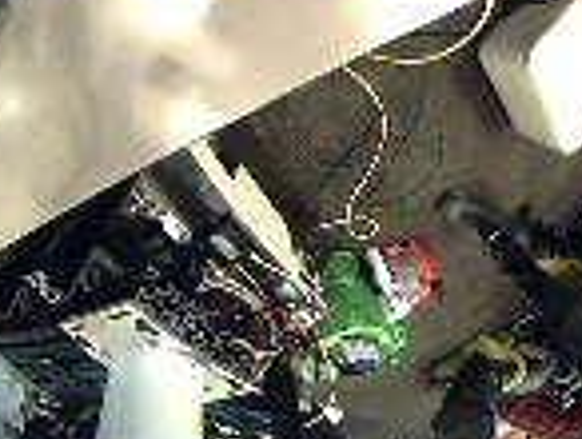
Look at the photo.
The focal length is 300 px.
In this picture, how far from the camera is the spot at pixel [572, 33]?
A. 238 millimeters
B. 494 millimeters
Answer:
B
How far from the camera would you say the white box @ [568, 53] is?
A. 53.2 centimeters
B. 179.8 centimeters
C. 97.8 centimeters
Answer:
A
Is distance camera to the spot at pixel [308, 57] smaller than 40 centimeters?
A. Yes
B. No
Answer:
A
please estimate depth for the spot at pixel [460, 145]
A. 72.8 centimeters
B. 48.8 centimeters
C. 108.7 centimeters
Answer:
C
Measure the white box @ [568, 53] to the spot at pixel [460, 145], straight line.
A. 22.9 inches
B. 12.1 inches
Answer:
A
